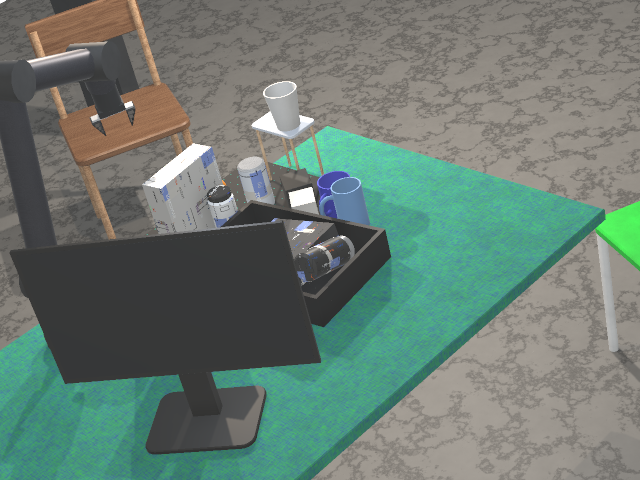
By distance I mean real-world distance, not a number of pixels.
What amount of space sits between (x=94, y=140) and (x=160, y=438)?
7.770 feet

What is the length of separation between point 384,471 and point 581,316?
2.765 feet

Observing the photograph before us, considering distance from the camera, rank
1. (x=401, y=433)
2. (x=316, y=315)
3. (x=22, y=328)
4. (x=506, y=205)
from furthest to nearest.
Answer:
(x=22, y=328) → (x=401, y=433) → (x=506, y=205) → (x=316, y=315)

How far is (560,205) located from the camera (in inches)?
110.32

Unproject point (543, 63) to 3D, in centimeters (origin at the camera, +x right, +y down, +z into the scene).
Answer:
(94.5, -74.7, 535.3)

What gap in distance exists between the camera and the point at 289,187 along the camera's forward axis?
298.0 centimetres

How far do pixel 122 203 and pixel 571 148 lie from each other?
5.891 ft

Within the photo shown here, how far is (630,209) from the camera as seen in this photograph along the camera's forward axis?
3.55 m

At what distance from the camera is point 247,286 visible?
2.24 m

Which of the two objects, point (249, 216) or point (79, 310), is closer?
point (79, 310)

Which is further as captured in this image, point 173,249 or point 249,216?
point 249,216

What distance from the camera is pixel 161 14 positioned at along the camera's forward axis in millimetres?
6705

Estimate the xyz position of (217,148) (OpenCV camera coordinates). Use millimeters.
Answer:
(-433, -386, 5344)

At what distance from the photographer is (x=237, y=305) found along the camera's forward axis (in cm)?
226.9

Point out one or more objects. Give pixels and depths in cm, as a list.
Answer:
- monitor [176,321]: 230.9 cm
- can [255,180]: 299.2 cm

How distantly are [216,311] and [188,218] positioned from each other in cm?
65.5

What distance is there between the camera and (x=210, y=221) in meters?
2.97

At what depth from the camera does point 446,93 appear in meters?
5.32
